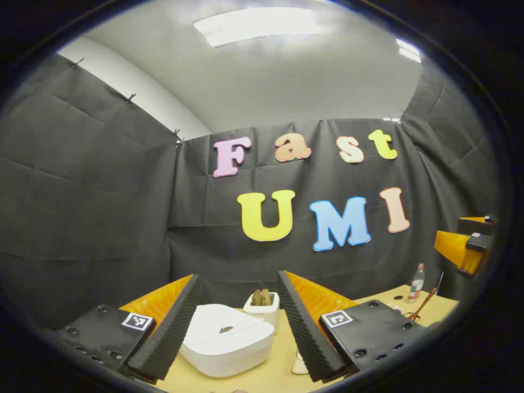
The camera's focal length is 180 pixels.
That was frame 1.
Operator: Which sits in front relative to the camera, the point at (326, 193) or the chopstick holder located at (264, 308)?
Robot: the chopstick holder located at (264, 308)
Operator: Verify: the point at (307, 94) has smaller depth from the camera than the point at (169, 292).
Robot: no
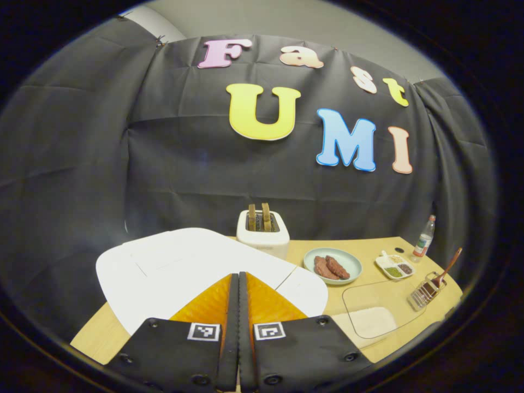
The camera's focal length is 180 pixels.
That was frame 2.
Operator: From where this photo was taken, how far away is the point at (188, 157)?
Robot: 741 mm
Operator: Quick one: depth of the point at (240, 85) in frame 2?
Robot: 714 mm
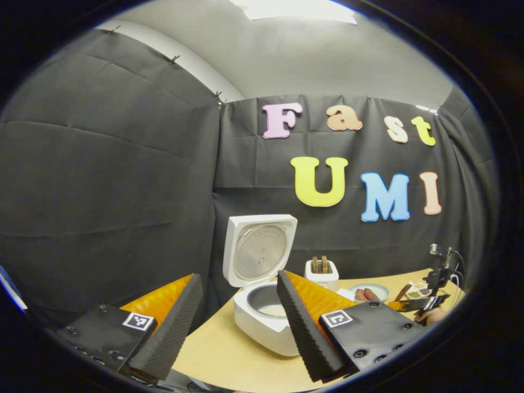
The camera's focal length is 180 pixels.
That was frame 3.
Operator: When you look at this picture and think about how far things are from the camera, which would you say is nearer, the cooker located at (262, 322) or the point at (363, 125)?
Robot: the cooker located at (262, 322)
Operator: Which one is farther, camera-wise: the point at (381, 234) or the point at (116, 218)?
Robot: the point at (381, 234)
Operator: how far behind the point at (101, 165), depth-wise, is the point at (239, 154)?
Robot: 824 mm
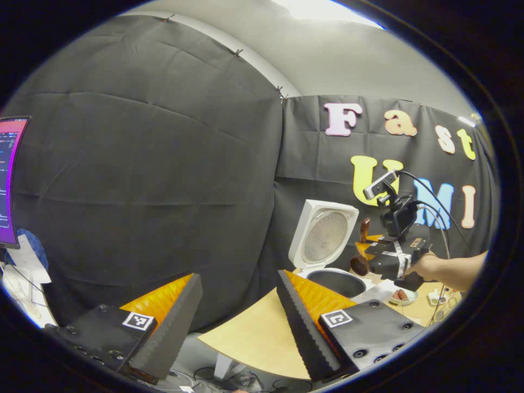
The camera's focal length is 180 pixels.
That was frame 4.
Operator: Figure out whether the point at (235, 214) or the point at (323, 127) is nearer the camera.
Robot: the point at (235, 214)
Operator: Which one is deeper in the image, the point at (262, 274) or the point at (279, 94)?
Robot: the point at (279, 94)
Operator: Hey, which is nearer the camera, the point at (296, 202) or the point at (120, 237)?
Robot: the point at (120, 237)
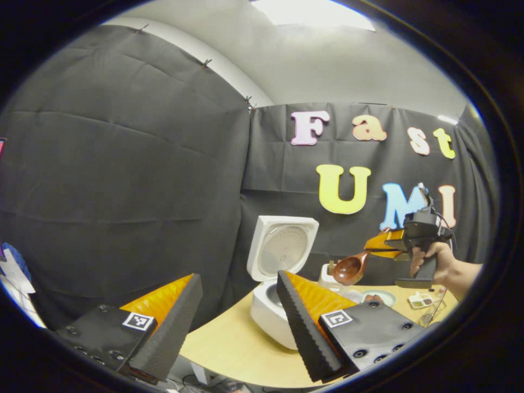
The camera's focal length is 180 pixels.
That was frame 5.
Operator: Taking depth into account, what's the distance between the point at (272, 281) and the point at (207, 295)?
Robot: 665 mm
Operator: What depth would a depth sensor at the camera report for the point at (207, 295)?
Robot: 962 mm
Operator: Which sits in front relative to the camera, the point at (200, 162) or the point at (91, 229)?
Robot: the point at (91, 229)
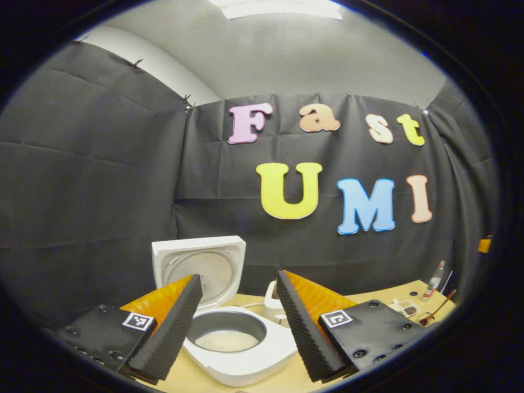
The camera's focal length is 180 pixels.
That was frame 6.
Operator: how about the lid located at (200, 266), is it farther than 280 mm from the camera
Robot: yes
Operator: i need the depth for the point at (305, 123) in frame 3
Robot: 1160 mm
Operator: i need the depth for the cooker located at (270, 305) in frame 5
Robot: 441 mm
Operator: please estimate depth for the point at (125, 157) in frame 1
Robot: 852 mm
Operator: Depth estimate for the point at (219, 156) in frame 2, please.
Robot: 749 mm
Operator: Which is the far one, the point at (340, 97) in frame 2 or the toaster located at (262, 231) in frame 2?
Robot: the point at (340, 97) in frame 2
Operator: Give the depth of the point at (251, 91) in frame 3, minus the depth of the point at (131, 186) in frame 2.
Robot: 2293 mm
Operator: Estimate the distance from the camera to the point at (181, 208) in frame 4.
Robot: 678 mm
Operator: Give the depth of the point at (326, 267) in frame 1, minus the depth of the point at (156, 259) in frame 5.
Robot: 225 mm
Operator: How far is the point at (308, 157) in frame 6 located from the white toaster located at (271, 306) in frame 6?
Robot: 862 mm
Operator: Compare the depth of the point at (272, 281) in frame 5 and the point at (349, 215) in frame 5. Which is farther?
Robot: the point at (349, 215) in frame 5
